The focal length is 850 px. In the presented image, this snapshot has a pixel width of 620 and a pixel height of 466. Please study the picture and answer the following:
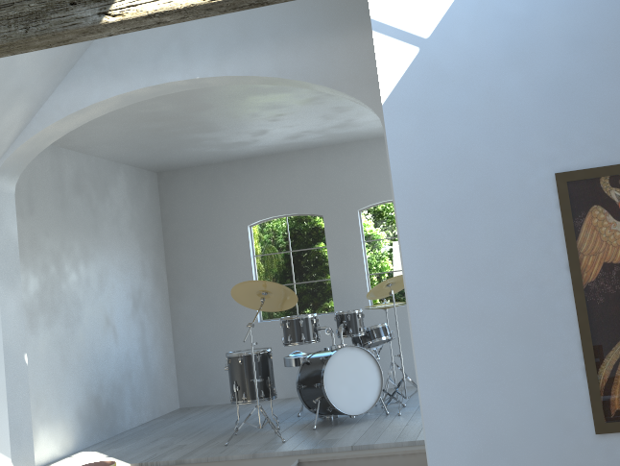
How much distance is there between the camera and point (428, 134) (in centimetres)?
361

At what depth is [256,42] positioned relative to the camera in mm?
5146

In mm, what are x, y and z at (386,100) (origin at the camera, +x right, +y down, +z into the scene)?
(331, -574, 3658)

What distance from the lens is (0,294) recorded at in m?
5.49

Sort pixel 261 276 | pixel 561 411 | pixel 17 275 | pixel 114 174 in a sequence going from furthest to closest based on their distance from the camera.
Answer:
pixel 261 276
pixel 114 174
pixel 17 275
pixel 561 411

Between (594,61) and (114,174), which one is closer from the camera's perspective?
(594,61)

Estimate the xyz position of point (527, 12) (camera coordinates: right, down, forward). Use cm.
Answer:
(92, -93, 353)

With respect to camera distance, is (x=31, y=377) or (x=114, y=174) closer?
(x=31, y=377)

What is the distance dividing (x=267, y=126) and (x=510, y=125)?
17.5 feet

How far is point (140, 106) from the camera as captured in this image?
7.18m

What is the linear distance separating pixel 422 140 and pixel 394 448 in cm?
362

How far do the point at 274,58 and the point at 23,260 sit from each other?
12.1 feet

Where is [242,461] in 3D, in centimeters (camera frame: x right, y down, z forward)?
(-53, 179, 682)

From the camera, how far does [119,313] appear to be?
934 cm

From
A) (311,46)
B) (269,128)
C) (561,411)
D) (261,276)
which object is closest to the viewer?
(561,411)

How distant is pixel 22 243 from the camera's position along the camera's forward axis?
765 centimetres

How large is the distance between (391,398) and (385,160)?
3.04 m

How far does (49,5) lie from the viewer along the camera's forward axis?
408cm

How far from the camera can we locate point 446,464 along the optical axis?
3543 millimetres

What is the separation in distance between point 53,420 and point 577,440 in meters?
5.60

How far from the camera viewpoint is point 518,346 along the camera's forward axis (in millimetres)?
3492

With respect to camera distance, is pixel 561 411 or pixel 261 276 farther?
pixel 261 276

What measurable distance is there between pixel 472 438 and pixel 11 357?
3.27 metres
